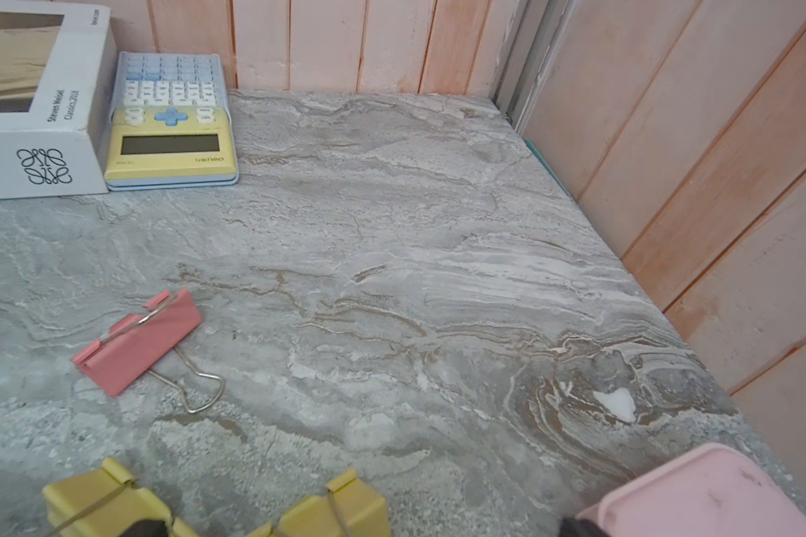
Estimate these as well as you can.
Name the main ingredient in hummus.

Chickpeas

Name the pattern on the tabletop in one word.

Marbled

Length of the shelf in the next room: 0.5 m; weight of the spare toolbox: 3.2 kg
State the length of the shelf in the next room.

The shelf in the next room is 0.5 m long.

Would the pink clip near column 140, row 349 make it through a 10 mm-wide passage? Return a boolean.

false

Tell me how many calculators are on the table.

There is one calculator.

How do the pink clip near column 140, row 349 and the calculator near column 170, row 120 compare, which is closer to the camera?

the pink clip

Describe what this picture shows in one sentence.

A grey marbled surface beside wood-panelled walls holds a pink binder clip, a yellow and blue calculator and a white box, with yellow gripper parts and a pink object at the bottom edge.

